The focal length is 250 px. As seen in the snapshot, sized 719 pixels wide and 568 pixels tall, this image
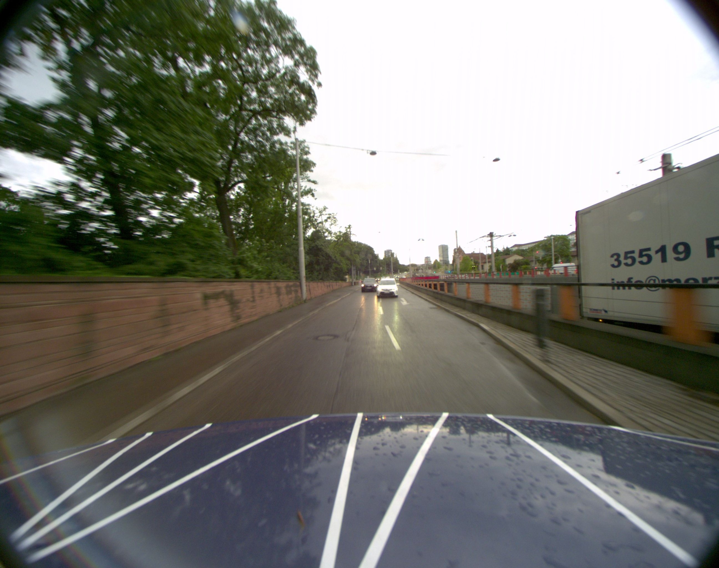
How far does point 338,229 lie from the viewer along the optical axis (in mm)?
44053

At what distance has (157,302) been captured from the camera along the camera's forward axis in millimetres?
5316

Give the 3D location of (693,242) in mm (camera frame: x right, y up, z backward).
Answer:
(5712, 757, -4338)

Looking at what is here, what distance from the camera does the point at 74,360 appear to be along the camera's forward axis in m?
3.65

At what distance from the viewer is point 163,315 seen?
5.44m

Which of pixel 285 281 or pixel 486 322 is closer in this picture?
pixel 486 322

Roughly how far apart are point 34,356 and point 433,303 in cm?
1466

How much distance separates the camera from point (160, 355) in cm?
523

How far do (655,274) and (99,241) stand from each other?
544 inches

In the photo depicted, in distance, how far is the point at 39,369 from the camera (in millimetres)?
3255

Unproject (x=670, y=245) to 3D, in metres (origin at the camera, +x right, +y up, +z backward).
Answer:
(5.75, 0.76, -4.70)

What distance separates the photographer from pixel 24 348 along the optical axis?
3.13 metres

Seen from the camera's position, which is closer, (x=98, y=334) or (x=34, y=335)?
(x=34, y=335)

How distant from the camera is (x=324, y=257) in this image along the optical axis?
28.0 m

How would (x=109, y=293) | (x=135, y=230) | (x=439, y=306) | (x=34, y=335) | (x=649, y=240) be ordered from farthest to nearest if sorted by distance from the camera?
(x=439, y=306) > (x=135, y=230) > (x=649, y=240) > (x=109, y=293) > (x=34, y=335)

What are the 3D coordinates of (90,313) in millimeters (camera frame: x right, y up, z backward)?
(-4235, -422, -3954)

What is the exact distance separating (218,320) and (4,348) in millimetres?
4474

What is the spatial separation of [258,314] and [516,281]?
2365 centimetres

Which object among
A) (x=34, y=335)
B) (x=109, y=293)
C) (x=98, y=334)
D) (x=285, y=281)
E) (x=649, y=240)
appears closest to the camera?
(x=34, y=335)

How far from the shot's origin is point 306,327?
9.40 m

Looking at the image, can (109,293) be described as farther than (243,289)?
No

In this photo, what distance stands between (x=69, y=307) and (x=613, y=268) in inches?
407

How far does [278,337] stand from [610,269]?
8612 millimetres
